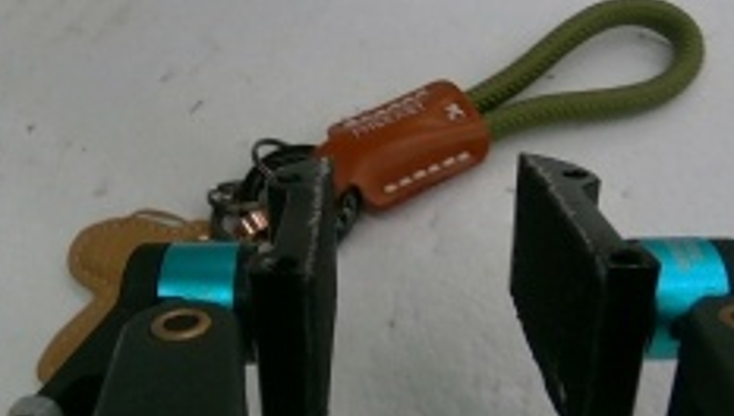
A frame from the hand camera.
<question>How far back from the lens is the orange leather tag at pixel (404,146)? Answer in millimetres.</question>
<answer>154 millimetres</answer>
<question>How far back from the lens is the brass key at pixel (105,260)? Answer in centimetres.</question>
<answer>15.2 centimetres</answer>
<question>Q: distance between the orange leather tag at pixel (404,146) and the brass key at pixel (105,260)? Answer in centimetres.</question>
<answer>7.1 centimetres</answer>
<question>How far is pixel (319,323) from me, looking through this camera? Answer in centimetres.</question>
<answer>8.6 centimetres</answer>
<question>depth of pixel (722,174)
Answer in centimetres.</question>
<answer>15.7 centimetres</answer>
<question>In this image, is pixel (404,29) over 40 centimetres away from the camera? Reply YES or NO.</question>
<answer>NO</answer>
